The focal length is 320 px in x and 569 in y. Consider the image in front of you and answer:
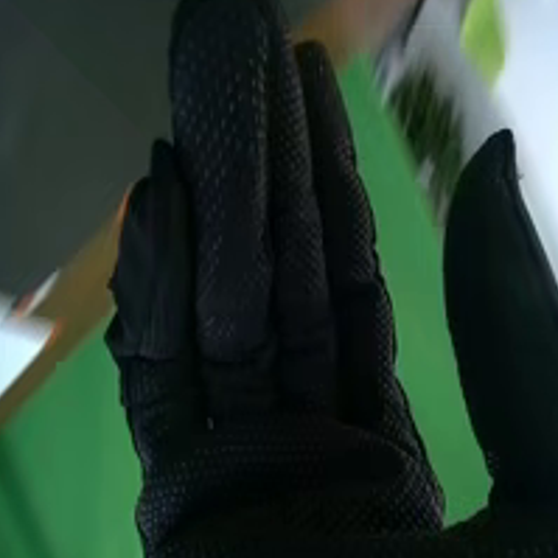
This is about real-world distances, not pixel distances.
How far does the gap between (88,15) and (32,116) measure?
0.055 meters

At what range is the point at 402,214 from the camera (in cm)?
128.3

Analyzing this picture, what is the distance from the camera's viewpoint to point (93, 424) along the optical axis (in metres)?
1.200

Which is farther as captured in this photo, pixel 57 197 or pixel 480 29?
pixel 480 29

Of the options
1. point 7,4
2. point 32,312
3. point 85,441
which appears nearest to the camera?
point 7,4

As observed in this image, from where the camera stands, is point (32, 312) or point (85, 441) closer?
point (32, 312)

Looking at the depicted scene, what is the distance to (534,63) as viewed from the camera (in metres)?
2.426

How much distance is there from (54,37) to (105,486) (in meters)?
1.220

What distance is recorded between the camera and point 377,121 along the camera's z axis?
133.6 cm

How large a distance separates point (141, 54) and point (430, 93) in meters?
2.981

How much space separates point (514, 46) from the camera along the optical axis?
8.011 feet

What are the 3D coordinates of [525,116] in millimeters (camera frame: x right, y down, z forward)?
(1999, -742, 2504)

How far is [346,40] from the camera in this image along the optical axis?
43.5 cm

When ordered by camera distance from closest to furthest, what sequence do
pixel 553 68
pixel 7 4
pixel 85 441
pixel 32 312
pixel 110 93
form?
pixel 7 4
pixel 110 93
pixel 32 312
pixel 85 441
pixel 553 68

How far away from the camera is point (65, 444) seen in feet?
3.880

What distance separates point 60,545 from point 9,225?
120.9cm

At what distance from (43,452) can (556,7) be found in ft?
11.478

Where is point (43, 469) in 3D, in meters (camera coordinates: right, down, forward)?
(-0.862, 0.393, 1.168)

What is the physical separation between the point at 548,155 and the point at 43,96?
3.248 m

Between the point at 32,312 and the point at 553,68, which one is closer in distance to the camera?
the point at 32,312

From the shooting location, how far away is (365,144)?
131.2 centimetres

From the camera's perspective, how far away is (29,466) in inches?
45.91

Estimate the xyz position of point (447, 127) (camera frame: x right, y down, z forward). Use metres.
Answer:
(1.464, -0.742, 2.710)
